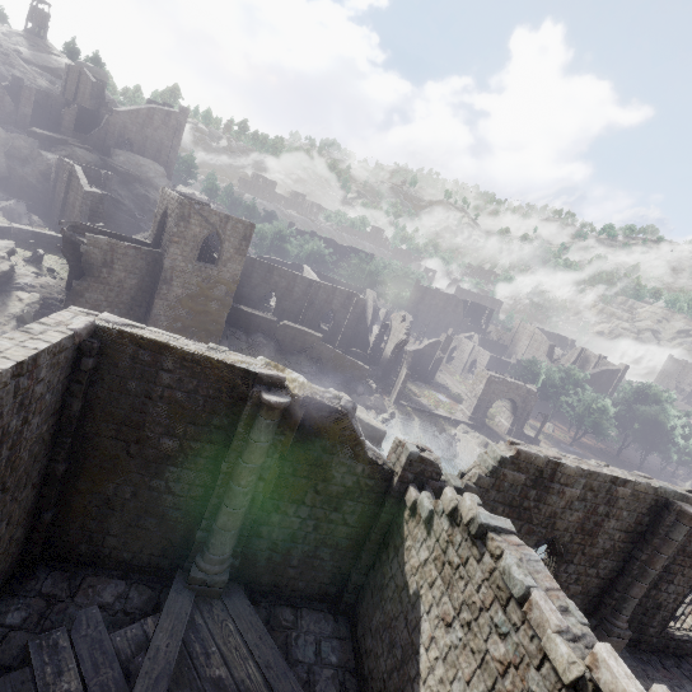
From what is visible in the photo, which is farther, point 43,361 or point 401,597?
point 401,597

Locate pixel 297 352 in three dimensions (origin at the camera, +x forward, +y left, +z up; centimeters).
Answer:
(4103, 481, -68)

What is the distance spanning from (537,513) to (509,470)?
6.97 ft

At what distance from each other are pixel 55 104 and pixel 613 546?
7796 centimetres

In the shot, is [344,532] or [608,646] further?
[344,532]

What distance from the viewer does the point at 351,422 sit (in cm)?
1141

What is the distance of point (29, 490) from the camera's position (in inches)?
377

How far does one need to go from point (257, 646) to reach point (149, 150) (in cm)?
7231

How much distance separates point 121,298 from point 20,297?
5850 millimetres

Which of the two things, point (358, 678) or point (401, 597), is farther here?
point (358, 678)

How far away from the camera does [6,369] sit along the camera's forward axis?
6782 millimetres

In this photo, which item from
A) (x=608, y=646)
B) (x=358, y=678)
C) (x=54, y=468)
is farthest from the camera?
(x=358, y=678)

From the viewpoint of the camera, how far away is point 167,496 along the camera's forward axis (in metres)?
11.1

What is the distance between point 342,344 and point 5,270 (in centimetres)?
3314

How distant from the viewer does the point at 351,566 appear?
1275cm

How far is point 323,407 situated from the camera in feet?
36.5

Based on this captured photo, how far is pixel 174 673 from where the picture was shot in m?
9.35

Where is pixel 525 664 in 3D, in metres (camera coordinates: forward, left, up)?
(6.45, -2.85, -5.02)

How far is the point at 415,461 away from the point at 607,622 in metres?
10.7

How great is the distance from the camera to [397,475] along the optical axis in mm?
11941

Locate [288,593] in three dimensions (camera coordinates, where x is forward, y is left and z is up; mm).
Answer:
(12688, 1729, -7516)

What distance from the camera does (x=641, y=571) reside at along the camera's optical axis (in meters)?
14.4

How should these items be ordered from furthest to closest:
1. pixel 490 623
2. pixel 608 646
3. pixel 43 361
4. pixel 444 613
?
pixel 444 613 → pixel 43 361 → pixel 490 623 → pixel 608 646
